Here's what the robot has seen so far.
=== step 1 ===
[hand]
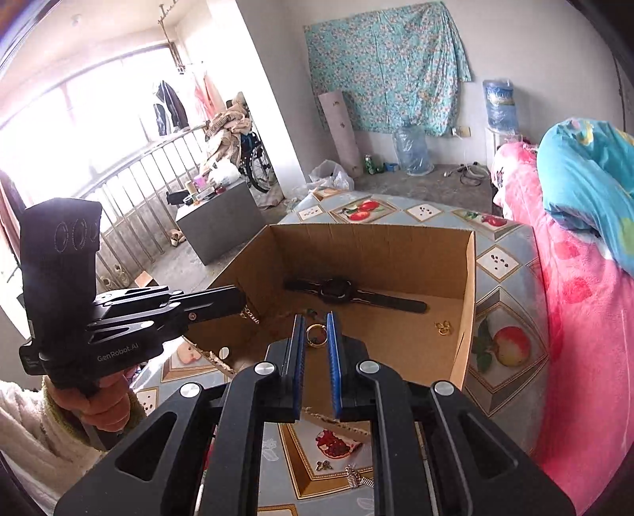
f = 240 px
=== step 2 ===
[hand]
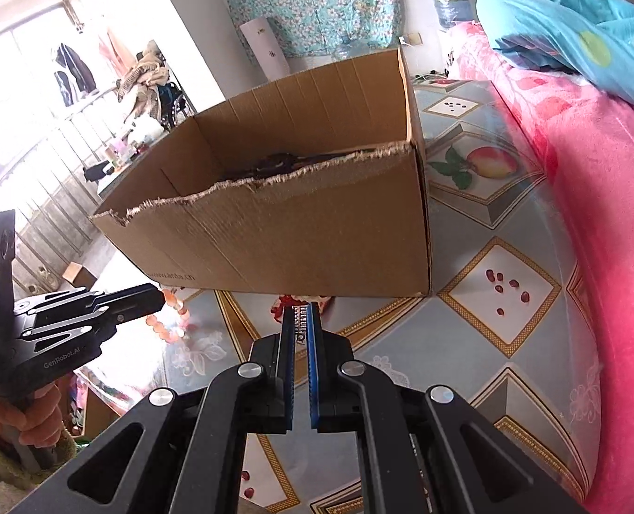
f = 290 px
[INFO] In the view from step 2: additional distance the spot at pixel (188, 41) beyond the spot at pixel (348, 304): 43.0 inches
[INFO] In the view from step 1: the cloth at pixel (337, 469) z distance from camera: 7.2 inches
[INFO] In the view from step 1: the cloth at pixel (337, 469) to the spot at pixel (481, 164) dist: 88.1 inches
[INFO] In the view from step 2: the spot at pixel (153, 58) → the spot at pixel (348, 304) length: 98.3 inches
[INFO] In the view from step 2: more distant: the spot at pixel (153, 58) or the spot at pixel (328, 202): The spot at pixel (153, 58)
